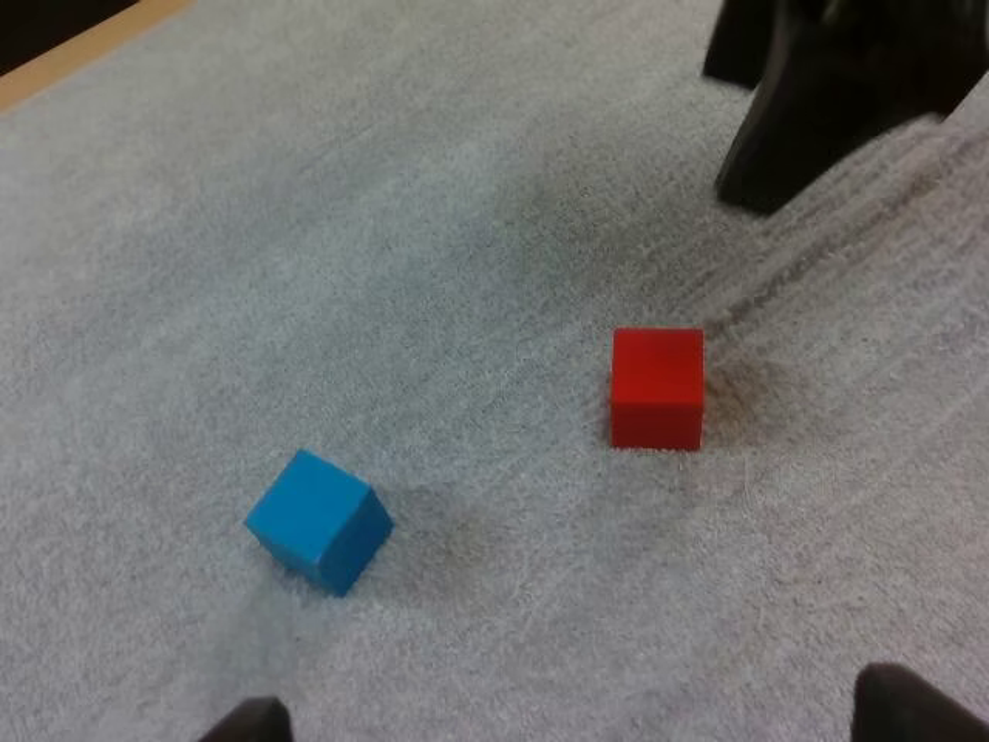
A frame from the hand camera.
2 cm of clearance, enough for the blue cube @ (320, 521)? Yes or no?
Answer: No
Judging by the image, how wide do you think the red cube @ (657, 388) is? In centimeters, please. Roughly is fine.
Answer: Maybe 3 cm.
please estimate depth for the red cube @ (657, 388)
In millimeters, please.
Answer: Roughly 294 mm from the viewpoint.
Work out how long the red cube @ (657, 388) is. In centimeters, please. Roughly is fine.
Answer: Looks like 4 cm.
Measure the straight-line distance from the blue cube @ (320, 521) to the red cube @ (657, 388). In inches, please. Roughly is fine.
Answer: Around 4 in.
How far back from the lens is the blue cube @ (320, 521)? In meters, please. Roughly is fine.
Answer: Roughly 0.29 m.
